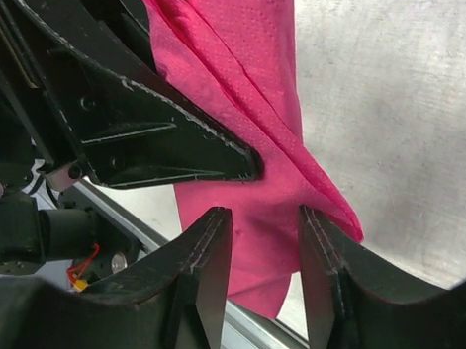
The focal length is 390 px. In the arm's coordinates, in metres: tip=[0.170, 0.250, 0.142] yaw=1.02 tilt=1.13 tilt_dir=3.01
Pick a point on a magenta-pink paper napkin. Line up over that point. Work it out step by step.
Magenta-pink paper napkin: pixel (222, 40)
Where the gripper would land: (259, 210)
Gap right in the picture ≈ 0.012 m (measured in the arm's xy plane; from this camera angle, the point appears left of the landing spot)
Gap up in the picture ≈ 0.054 m
Picture right, in the arm's axes = (cos(yaw), sin(yaw)) = (cos(1.02), sin(1.02)) = (0.523, 0.852)
Picture up, in the arm's axes = (-sin(yaw), cos(yaw)) = (-0.852, 0.523)
Move = gap right × picture right + gap up × picture up = 0.012 × (0.523, 0.852) + 0.054 × (-0.852, 0.523) = (-0.040, 0.038) m
Target = tip + move = (0.170, 0.250) + (-0.040, 0.038) = (0.130, 0.288) m
Distance to move = √((-0.040)² + 0.038²) = 0.055 m
Lined up to begin with (within 0.02 m)? 0.055 ≥ 0.02, so no
